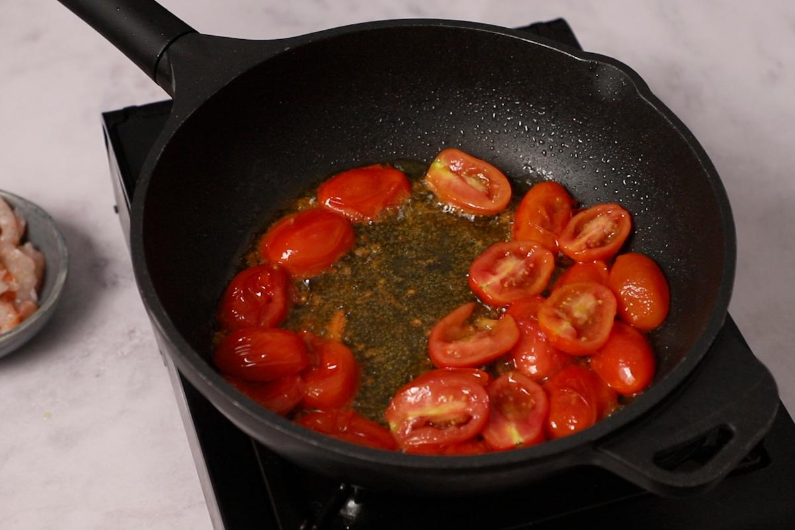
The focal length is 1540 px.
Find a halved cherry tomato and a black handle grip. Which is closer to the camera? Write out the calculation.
Halved cherry tomato: pixel (438, 410), depth ≈ 71.2 cm
Black handle grip: pixel (699, 423), depth ≈ 64.2 cm
Depths: 64.2 < 71.2
Closer: black handle grip
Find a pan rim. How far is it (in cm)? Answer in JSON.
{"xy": [397, 458], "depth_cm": 62.1}
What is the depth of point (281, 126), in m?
0.834
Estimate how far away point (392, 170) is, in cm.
83.9
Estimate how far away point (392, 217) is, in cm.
82.8
